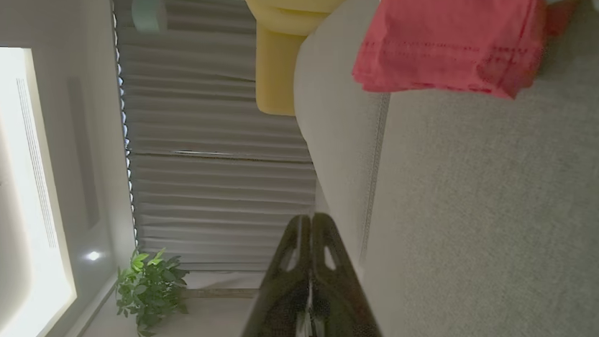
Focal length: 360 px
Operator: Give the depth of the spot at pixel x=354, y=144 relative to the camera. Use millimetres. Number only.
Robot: 655
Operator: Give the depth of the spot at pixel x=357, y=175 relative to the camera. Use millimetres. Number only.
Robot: 646
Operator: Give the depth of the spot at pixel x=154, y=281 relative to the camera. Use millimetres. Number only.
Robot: 3377
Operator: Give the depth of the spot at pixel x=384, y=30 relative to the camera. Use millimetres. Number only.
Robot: 187
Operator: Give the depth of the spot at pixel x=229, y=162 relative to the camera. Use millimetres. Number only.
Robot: 3885
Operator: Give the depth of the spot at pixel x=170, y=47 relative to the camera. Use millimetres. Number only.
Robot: 3558
